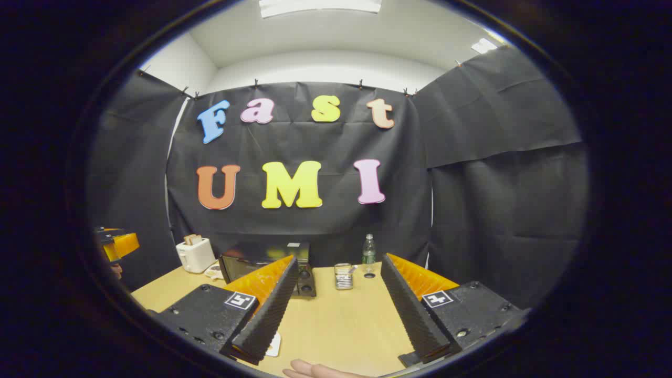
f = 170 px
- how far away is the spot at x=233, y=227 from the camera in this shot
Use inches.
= 34.3
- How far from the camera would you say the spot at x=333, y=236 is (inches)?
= 38.2
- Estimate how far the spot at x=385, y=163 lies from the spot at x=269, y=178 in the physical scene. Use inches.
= 28.8
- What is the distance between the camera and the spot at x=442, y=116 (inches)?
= 34.1
